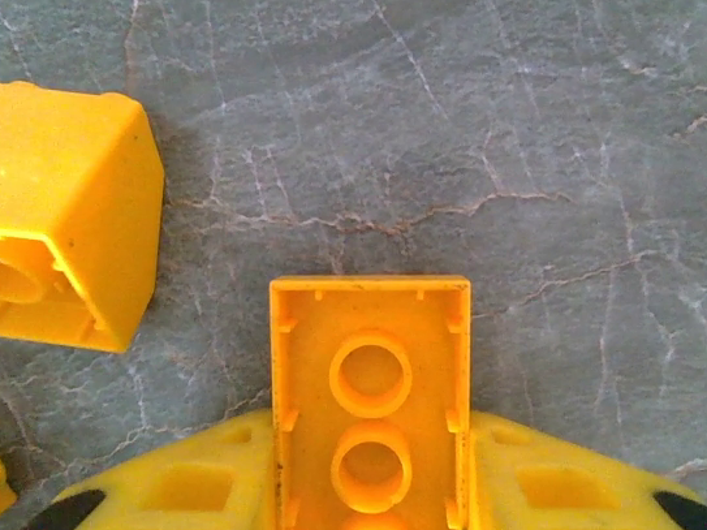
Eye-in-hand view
The square yellow lego located at column 46, row 231 is how far from the camera in millimeters? -> roughly 64 mm
How far is the point at column 283, row 205 from me, looking through this camera in millimeters? -> roughly 93 mm
How far is it from the square yellow lego located at column 46, row 231 over to the long yellow lego located at column 371, row 380 in millimeters? -> roughly 53 mm
Estimate depth: the long yellow lego located at column 371, row 380. Give it in millimeters. -> roughly 87 mm
Q: distance between the point at column 567, row 401 and the point at column 296, row 61 in millimeters? -> roughly 79 mm
Please tell me the depth of the point at column 466, row 426 as seen from the camera. Give it in millimeters. -> roughly 81 mm
For the log: distance between the point at column 695, row 173 and the point at column 470, row 209 in millimeters? -> roughly 41 mm
